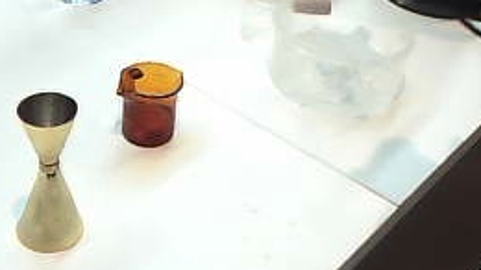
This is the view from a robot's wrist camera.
**need width of the small amber measuring cup**
4.5 cm

**how long the small amber measuring cup is?**
8.0 cm or so.

